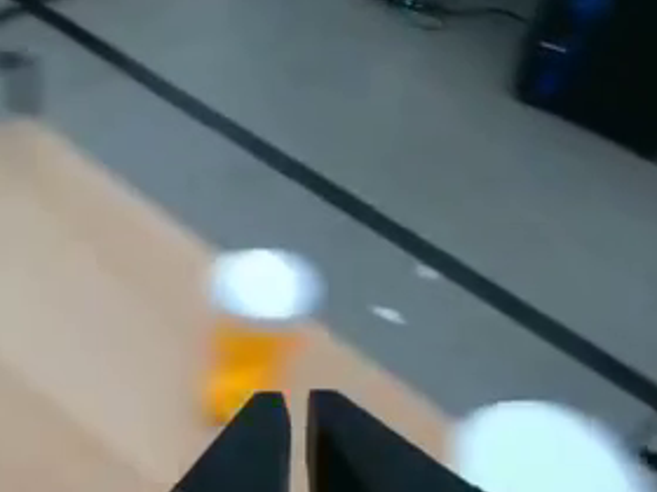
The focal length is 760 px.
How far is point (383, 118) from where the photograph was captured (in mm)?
2186

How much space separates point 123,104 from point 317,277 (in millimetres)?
738

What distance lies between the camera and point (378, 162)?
80.19 inches

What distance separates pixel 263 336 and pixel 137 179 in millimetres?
1654

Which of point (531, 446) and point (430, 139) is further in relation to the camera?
point (430, 139)

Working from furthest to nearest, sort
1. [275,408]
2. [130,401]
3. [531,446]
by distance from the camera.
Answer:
[130,401] → [531,446] → [275,408]

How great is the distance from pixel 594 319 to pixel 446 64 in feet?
3.28

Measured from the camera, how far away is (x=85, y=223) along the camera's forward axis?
294mm

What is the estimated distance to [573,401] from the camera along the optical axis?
162.7 centimetres

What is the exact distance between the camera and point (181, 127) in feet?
6.44

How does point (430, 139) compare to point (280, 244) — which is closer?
point (280, 244)

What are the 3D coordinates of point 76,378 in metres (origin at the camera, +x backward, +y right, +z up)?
(-0.245, -0.085, -0.045)

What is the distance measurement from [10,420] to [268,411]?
0.17 metres

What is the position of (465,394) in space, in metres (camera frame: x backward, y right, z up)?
(-1.571, 0.269, -0.302)

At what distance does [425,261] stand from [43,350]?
1.60 metres

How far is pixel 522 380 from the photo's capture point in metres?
1.64

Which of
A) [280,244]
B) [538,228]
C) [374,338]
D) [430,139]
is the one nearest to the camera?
[374,338]

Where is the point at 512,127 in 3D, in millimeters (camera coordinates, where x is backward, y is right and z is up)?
(-2292, 512, 335)

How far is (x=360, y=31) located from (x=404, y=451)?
8.218ft

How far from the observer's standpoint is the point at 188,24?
7.611 feet

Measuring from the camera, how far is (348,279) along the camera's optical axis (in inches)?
67.77

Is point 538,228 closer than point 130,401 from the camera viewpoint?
No

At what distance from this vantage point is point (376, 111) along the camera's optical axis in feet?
7.24
